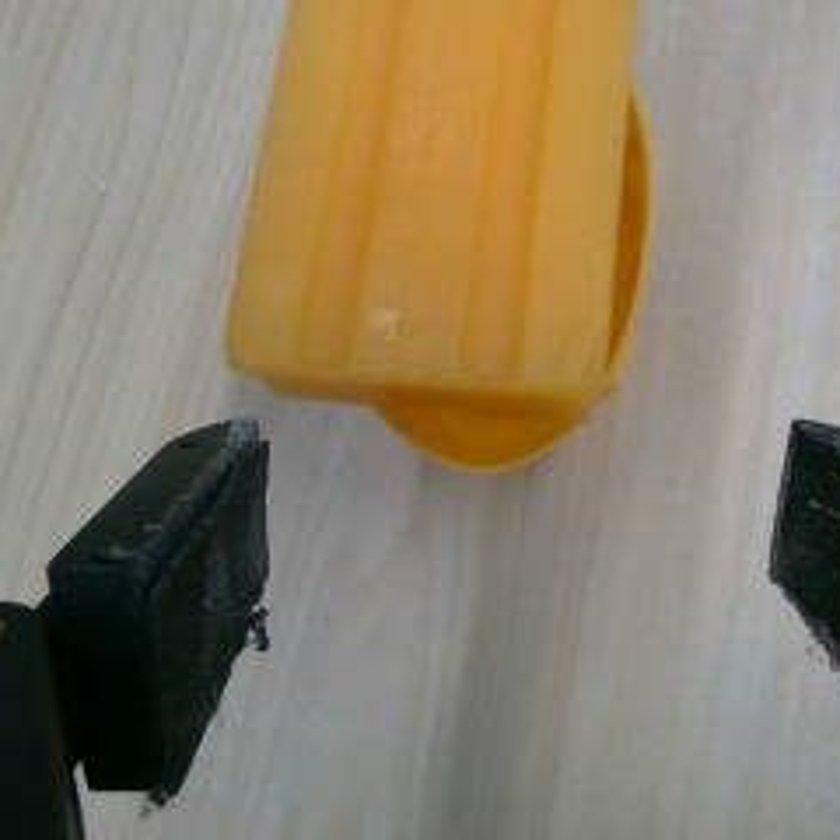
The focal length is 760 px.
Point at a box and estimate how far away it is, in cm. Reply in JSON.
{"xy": [449, 194], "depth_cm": 13.9}
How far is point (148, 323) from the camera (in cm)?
24.3
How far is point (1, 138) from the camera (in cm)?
26.9
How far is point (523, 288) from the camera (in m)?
0.13
